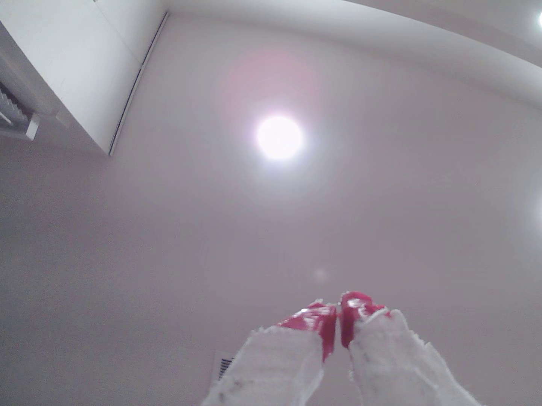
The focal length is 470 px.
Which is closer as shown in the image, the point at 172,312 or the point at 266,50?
the point at 172,312

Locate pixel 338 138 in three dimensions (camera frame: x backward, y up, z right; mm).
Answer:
(-563, 80, 83)

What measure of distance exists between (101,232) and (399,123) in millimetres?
395

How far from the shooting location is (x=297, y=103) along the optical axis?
1.870 feet

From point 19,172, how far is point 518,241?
2.212ft

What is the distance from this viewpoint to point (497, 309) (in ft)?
1.722

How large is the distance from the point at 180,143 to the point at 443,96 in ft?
1.169

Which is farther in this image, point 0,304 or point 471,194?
point 471,194

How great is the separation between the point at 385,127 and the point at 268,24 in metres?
0.215

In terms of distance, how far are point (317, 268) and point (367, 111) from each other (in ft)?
0.695

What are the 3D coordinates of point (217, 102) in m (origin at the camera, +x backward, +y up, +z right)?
(-0.562, 0.126, -0.067)

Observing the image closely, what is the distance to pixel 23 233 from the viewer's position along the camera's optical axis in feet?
1.662

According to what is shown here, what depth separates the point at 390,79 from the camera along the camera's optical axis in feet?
1.934

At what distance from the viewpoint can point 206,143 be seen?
1.800 feet

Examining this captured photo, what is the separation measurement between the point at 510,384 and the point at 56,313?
58.7 centimetres

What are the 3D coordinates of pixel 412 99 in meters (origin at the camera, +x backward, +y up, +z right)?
(-0.585, 0.141, 0.187)

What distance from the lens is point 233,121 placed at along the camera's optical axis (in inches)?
21.96

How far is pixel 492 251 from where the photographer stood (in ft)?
1.782

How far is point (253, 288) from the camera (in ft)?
1.684

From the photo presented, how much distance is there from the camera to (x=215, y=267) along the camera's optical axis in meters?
0.516
